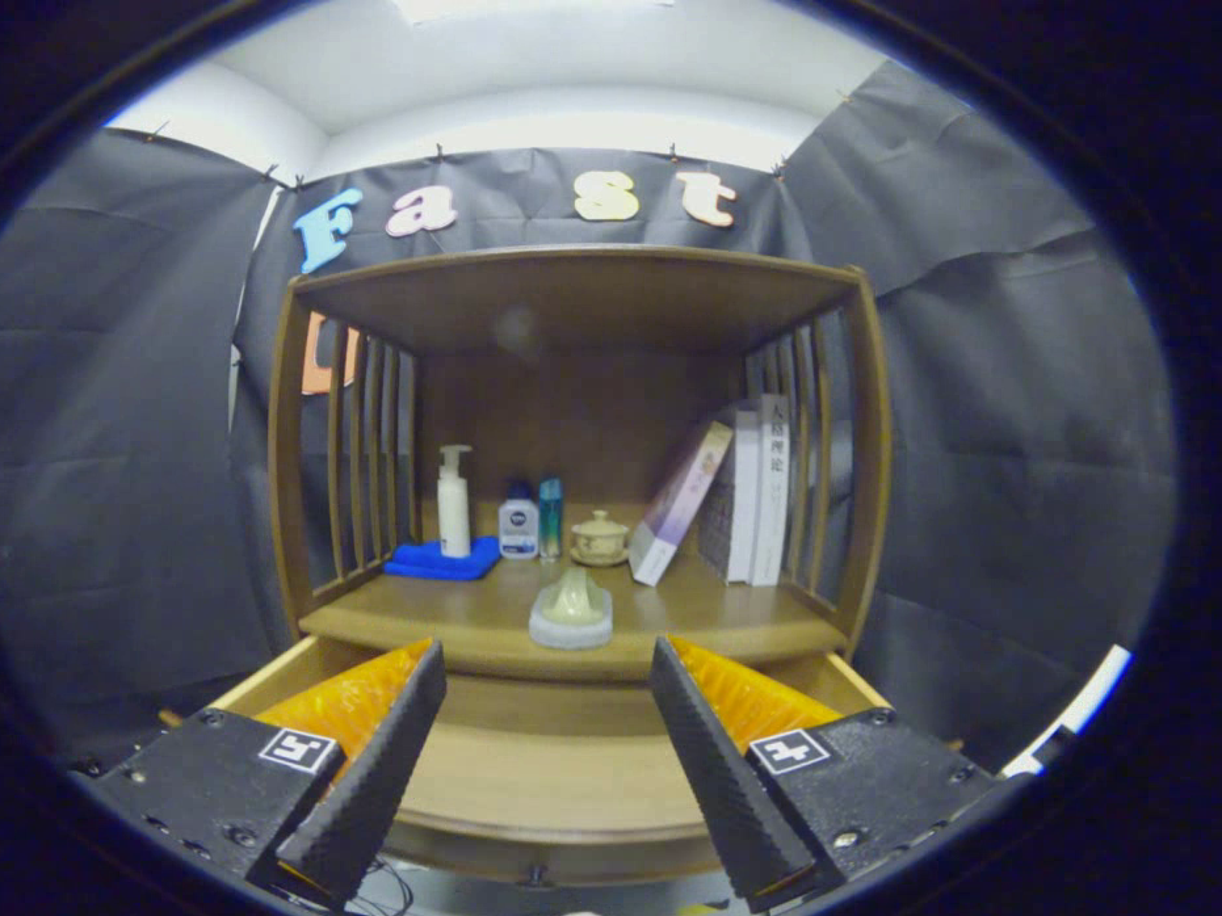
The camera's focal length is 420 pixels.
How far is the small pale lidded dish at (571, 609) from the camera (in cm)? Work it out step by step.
Physical size ≈ 7.2 cm
Opposite edges: (530, 608), (612, 608)
Size in pixels = 612 - 530 = 82 px
Depth = focal length * physical size / size in pixels = 420 * 7.2 / 82 = 36.9 cm
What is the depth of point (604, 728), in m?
0.330
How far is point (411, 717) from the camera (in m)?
0.096
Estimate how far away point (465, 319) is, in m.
0.470
